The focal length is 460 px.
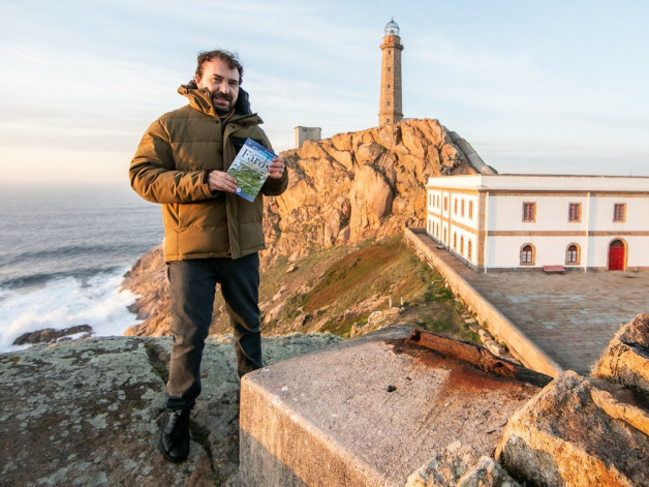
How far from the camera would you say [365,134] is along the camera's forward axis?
5114 cm

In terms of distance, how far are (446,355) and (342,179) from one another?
158 feet

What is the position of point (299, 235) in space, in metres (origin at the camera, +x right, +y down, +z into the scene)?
(-2.59, -0.93, 51.76)

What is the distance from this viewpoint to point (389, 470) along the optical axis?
202cm

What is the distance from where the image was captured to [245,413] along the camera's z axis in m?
3.04

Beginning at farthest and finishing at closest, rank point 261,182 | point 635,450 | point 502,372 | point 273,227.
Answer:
point 273,227 > point 261,182 > point 502,372 > point 635,450

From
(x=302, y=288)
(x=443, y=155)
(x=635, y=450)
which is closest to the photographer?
(x=635, y=450)

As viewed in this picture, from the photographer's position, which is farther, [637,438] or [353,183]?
[353,183]

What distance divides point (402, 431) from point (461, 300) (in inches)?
657

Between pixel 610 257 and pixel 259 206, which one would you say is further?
pixel 610 257

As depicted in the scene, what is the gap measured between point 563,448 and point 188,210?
2.72 meters

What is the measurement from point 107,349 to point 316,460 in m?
2.75

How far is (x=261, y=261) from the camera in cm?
5336

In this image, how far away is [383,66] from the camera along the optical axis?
55.7 m

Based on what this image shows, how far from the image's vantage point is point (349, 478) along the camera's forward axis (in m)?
2.17

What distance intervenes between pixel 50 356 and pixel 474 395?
11.6ft

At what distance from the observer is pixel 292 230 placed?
52590 mm

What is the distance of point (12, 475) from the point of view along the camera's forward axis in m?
2.96

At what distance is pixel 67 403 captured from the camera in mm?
3528

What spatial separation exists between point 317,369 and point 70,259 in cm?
7189

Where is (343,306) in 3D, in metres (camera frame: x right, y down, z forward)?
(1.18, 3.62, 26.57)

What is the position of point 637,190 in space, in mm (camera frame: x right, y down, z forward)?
(16586, -2821, 22318)

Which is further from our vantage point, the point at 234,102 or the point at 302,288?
the point at 302,288
